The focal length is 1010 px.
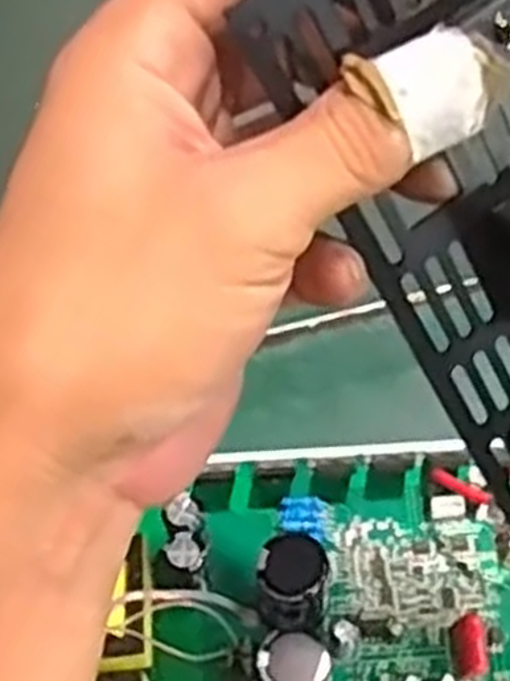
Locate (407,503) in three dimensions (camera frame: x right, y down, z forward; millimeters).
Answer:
(61, 65, 397)

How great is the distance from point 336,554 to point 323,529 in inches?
0.44

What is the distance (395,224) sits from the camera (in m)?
0.227

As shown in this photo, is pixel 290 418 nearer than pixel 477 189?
No

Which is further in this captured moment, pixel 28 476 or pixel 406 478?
pixel 406 478

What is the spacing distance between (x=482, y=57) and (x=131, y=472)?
108 mm

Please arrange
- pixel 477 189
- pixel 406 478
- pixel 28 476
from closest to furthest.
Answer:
pixel 28 476
pixel 477 189
pixel 406 478

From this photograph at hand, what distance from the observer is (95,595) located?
22.2 cm

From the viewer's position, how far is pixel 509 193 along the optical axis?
23.1 cm

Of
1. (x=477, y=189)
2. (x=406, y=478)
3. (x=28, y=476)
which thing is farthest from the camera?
(x=406, y=478)

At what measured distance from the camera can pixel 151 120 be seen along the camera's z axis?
0.657 feet

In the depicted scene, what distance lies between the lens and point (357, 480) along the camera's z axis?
15.88 inches

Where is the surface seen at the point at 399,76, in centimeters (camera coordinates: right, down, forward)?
(2.8, -5.1, 20.0)

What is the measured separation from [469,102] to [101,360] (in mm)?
88

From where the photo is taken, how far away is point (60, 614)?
21.3 cm

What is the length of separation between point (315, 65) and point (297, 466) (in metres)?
0.225

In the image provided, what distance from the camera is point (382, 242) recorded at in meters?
0.228

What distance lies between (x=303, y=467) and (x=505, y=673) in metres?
0.113

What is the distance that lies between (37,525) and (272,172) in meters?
0.080

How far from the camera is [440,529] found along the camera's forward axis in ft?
1.280

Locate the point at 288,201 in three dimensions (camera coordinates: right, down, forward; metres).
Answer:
(0.007, -0.025, 0.190)

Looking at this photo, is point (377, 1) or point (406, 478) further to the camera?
point (406, 478)

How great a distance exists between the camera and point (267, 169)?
18.9 centimetres
